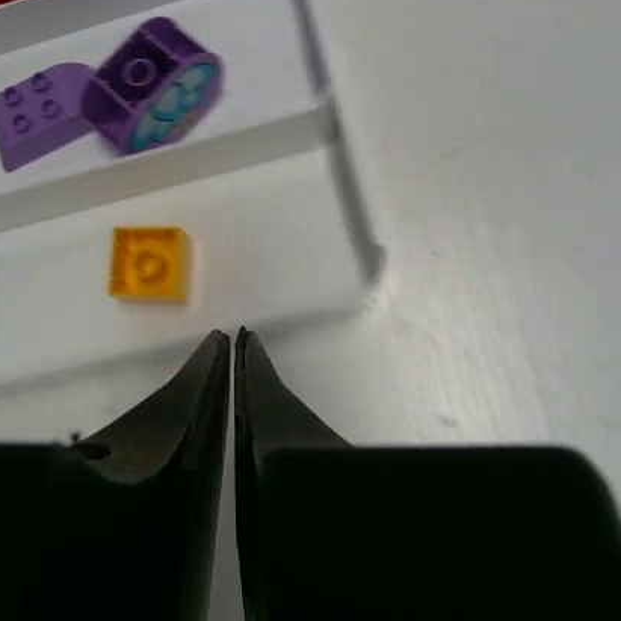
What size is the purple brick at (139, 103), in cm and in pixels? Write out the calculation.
Actual size: about 6.2 cm
Edge pixels: (106, 137), (200, 43)
Size in the image = sqrt((200 - 106)^2 + (137 - 43)^2) = 133 px
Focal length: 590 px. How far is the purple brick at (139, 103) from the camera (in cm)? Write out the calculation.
Distance from the camera = focal length * actual size / size in the image = 590 * 6.2 / 133 = 27.5 cm
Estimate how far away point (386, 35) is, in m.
0.29
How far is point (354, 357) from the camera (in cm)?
26.4
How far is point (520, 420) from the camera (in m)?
0.25
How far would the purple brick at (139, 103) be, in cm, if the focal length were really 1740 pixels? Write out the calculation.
Distance from the camera = focal length * actual size / size in the image = 1740 * 6.2 / 133 = 81.1 cm
